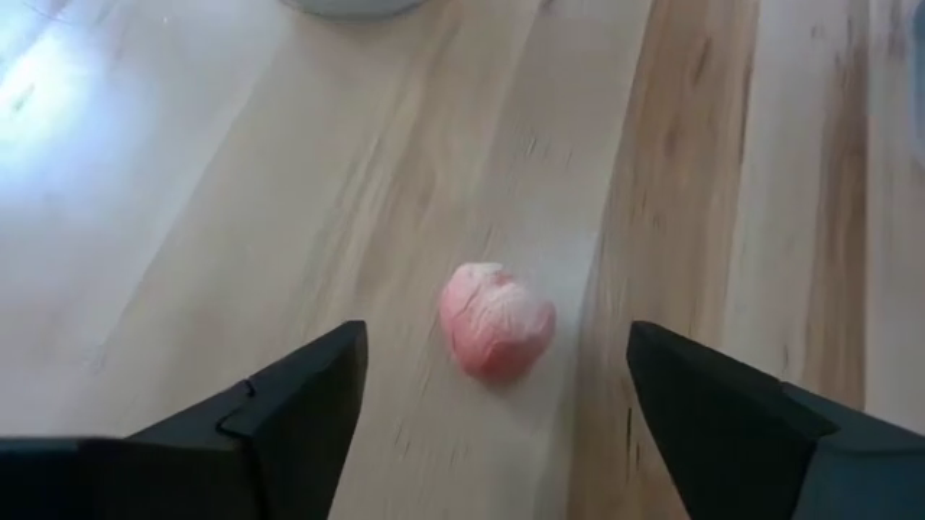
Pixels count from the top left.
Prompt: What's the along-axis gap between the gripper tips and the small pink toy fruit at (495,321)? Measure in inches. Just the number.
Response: 0.3

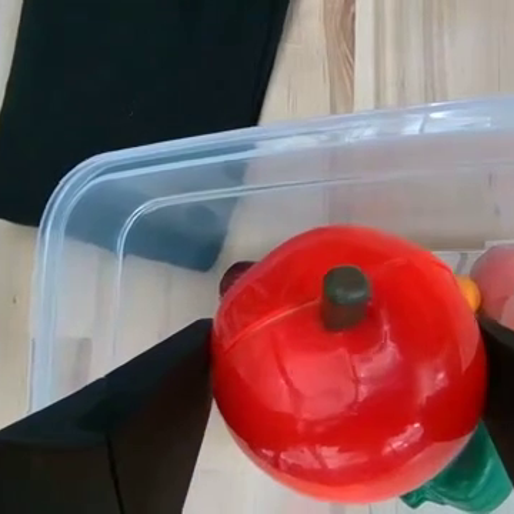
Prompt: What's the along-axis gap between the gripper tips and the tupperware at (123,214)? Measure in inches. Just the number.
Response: 2.1

